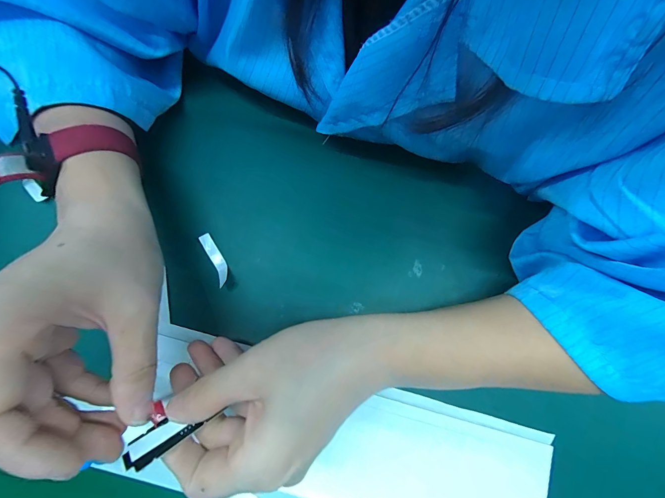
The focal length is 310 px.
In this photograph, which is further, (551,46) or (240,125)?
(240,125)

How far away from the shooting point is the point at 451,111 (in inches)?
6.88

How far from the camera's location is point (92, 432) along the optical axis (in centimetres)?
14.2

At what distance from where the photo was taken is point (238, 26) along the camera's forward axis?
0.19 meters

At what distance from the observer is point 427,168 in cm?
23.5

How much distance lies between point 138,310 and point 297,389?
8.5 cm

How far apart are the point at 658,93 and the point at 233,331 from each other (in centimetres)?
24.8

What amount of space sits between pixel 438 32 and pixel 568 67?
0.190 feet

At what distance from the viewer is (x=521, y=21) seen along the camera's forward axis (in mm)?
124

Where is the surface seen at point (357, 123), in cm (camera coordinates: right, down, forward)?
(1.7, -8.2, 20.3)

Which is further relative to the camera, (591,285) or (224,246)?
(224,246)

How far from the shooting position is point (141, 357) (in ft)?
0.49

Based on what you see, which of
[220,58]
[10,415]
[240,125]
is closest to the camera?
[10,415]

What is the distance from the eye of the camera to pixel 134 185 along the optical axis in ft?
0.60

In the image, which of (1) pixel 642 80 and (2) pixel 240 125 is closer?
(1) pixel 642 80

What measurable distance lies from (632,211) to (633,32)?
69 millimetres

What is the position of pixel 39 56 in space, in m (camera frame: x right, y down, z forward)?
(-0.171, -0.113, 0.181)

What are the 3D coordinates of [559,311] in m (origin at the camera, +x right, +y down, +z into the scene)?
(0.115, 0.032, 0.157)

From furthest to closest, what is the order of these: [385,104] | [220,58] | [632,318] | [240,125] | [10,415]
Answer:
[240,125] > [220,58] > [385,104] > [632,318] > [10,415]

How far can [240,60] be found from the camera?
0.21 meters

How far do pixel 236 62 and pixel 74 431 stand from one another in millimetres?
225

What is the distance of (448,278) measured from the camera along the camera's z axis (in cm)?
22.6

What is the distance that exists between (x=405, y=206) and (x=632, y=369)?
0.500 feet
